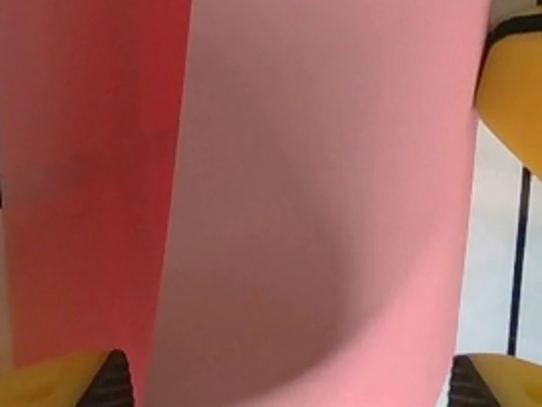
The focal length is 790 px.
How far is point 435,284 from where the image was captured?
0.500 ft

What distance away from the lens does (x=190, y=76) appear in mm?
99

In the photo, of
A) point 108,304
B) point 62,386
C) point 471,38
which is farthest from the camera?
point 471,38

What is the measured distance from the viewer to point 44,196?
9.3 centimetres

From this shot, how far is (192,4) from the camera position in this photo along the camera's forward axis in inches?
3.75

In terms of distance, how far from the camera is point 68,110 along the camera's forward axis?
0.09 meters

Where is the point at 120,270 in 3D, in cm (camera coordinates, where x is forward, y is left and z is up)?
(10.4, 1.9, -0.8)

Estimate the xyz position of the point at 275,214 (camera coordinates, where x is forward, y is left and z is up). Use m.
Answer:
(0.119, -0.001, -0.001)

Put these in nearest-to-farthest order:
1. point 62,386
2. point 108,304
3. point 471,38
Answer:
point 62,386
point 108,304
point 471,38

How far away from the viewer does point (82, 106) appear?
0.09m

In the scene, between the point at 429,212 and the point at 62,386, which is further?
the point at 429,212

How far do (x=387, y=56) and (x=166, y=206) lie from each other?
0.136ft

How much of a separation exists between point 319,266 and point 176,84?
0.04 metres

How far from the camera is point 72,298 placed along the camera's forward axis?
0.328 feet

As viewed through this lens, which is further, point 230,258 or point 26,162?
point 230,258

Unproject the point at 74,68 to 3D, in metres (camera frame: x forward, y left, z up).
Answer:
(0.090, 0.023, 0.016)

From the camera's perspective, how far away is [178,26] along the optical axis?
98 mm

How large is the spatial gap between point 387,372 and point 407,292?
1.6 centimetres

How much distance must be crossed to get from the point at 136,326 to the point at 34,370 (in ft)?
0.07

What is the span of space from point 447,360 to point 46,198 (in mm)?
104

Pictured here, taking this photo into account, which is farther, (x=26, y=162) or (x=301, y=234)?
(x=301, y=234)

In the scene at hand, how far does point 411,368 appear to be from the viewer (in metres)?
0.16

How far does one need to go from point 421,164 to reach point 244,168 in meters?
0.04
